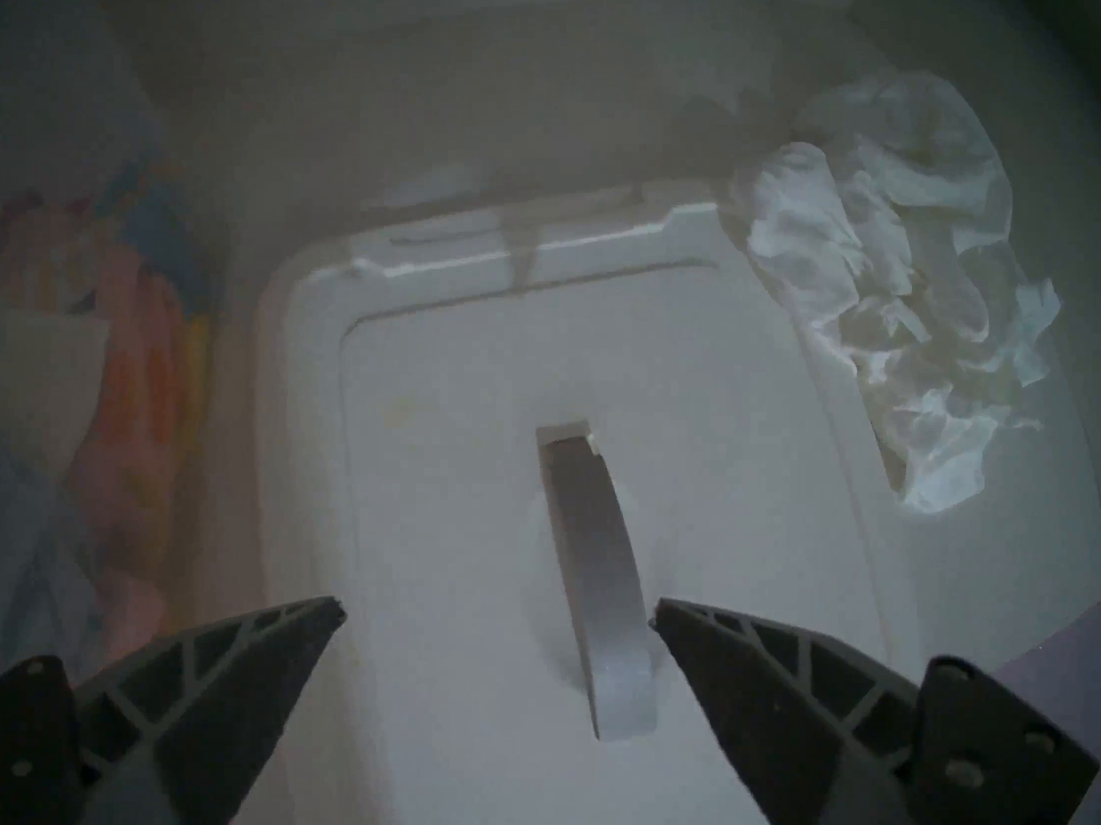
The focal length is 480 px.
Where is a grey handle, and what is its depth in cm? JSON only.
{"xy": [597, 568], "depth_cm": 18.8}
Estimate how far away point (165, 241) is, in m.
0.210
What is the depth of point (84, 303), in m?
0.172
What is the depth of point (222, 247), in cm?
27.3
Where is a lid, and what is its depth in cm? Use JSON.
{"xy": [460, 396], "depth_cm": 23.4}
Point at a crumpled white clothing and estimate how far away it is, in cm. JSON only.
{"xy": [894, 340], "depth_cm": 21.1}
